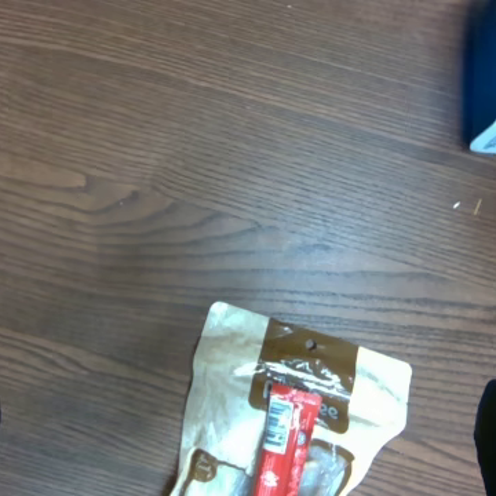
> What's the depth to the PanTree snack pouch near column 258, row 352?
32.8 centimeters
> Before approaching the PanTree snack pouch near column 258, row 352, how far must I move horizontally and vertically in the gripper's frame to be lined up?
2.0 centimeters right, then 13.9 centimeters down
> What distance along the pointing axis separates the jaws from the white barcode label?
15.8 centimeters
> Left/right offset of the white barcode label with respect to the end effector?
3.4 centimeters right
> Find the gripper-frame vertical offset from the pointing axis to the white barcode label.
17.0 centimeters down
